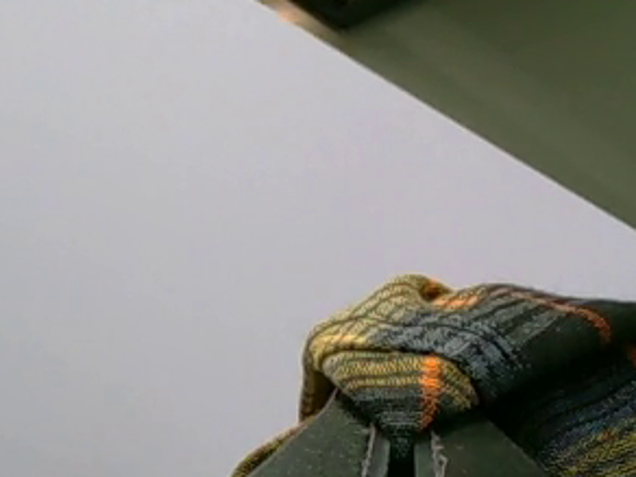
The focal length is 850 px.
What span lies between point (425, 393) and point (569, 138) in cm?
131.5

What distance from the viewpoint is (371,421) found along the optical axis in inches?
4.11

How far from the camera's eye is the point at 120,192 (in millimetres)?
304

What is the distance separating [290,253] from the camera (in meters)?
0.33

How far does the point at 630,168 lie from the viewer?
4.042ft

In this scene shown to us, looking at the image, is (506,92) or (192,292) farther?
(506,92)

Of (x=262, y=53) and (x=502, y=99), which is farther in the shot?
(x=502, y=99)

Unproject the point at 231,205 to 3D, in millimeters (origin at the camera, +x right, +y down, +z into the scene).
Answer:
(-31, -12, 321)

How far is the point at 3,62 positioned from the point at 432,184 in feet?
0.55

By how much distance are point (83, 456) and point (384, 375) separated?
209 millimetres

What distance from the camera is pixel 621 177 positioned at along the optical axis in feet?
4.08

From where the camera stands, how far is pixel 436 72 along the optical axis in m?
1.66

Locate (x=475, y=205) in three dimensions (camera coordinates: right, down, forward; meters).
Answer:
(0.069, -0.014, 0.365)

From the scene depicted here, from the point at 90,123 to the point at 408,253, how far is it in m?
0.13

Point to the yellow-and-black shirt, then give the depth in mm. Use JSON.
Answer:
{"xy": [517, 369], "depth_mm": 112}

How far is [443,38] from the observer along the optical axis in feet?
5.39

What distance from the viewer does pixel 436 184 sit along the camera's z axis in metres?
0.36
